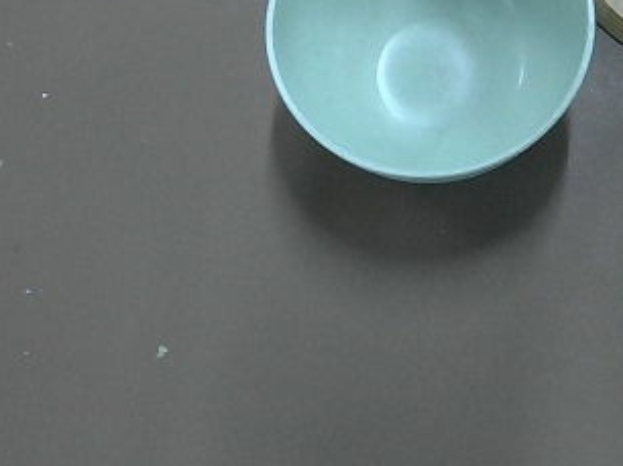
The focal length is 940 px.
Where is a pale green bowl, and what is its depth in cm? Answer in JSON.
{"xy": [432, 3], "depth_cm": 42.8}
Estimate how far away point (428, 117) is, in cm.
41.9
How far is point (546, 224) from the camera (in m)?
0.414
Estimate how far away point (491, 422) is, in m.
0.394
